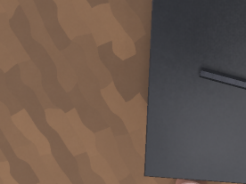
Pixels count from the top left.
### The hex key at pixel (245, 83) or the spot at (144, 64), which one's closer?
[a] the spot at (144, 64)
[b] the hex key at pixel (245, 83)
[b]

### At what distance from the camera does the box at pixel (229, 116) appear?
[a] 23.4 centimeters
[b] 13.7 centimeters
[a]

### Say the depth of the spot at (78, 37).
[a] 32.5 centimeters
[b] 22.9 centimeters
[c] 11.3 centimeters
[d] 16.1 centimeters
[a]

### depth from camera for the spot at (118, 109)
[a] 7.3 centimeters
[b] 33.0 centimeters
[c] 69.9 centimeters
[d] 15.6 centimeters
[b]

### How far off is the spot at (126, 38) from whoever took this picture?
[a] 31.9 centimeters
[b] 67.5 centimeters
[a]

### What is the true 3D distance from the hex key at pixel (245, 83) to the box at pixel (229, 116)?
2.1 centimeters

